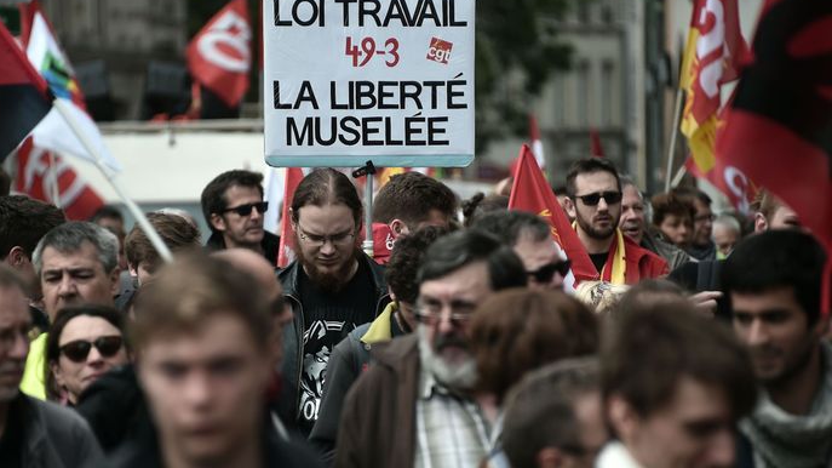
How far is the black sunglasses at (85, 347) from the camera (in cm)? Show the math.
Edges: (61, 354), (124, 343)
True size: about 20.9 cm
Size in the image = sqrt((124 - 61)^2 + (354 - 343)^2) = 64 px
Focal length: about 3820 px
Distance from the camera = focal length * true size / size in the image = 3820 * 20.9 / 64 = 1247.5 cm
